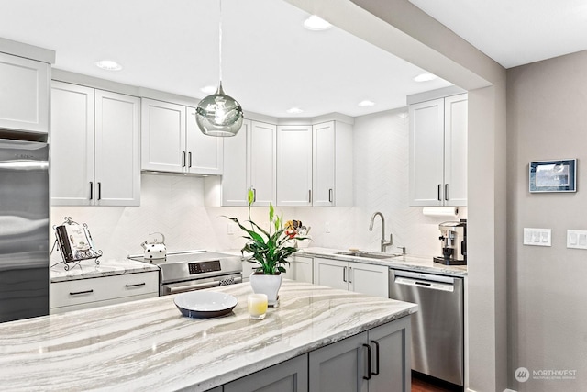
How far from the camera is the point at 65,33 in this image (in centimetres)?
242

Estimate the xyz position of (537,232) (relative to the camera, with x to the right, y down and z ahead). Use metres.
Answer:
(1.71, 0.26, 2.80)

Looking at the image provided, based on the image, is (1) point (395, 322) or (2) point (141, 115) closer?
(1) point (395, 322)

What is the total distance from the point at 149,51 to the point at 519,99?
265 centimetres

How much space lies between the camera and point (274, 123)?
4621mm

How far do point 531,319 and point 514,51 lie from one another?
1.86 meters

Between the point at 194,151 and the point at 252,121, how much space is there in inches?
32.3

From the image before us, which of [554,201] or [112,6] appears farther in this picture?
[554,201]

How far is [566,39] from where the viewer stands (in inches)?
96.0

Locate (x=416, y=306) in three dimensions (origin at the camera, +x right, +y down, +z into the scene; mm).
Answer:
(672, 599, 2172)

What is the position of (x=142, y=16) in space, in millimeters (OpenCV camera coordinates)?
(-830, -983, 2193)

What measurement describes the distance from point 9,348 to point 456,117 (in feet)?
10.9

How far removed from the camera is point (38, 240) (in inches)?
100

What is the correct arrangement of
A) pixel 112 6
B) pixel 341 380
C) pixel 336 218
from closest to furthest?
pixel 341 380
pixel 112 6
pixel 336 218

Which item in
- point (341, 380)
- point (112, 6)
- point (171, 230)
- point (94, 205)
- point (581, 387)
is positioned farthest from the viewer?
point (171, 230)

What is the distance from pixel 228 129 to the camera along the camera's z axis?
1.95 m

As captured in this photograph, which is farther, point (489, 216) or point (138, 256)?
point (138, 256)

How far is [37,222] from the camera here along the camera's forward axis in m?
2.55

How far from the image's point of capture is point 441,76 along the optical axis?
2621mm

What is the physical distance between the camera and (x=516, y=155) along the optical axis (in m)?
2.92

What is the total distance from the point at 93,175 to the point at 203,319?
1974mm

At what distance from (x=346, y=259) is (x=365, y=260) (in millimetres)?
240

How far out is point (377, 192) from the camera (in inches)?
174
